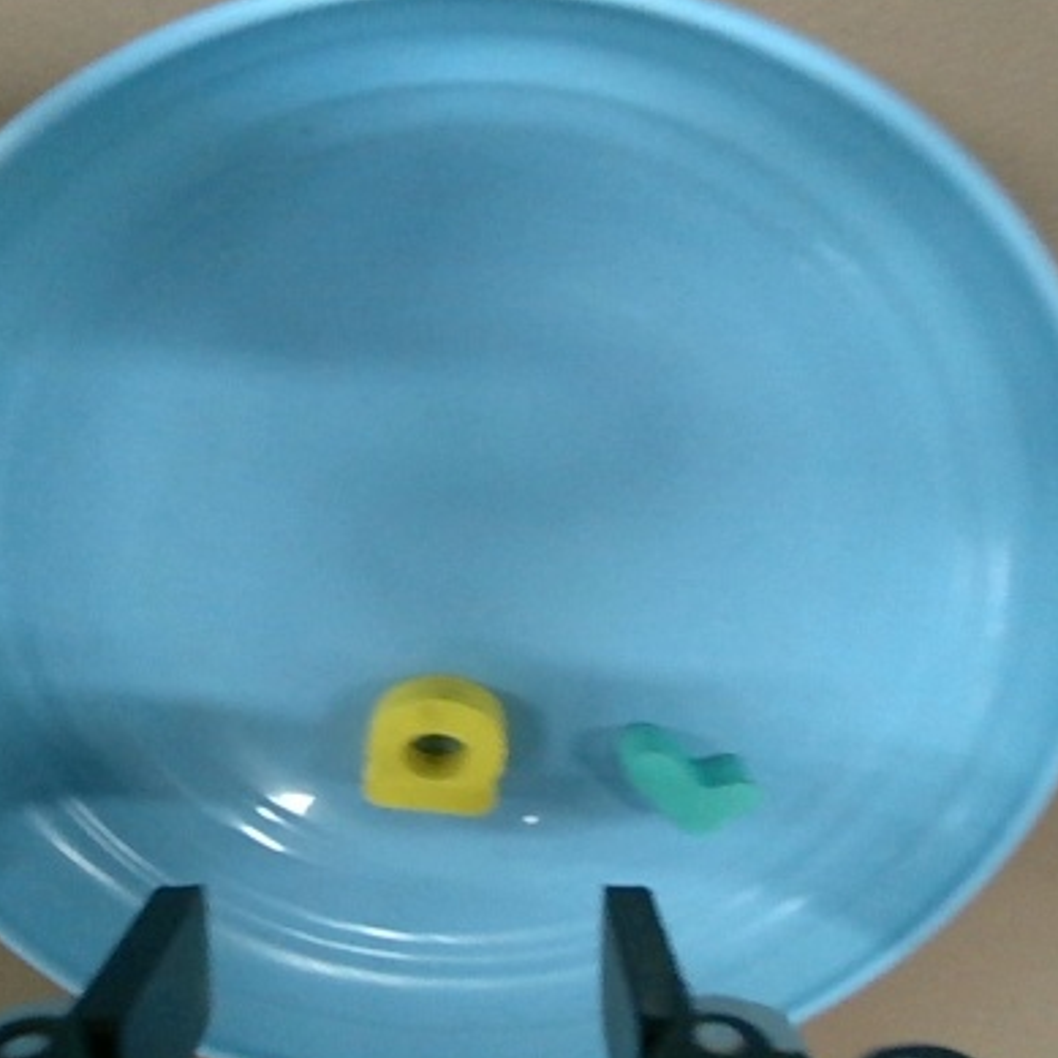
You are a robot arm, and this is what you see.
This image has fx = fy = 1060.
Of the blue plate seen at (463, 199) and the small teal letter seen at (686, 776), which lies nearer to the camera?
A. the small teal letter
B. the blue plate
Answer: B
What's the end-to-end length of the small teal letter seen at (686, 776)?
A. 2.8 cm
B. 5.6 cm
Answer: A
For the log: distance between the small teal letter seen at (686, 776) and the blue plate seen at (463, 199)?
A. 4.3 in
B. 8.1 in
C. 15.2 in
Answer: A
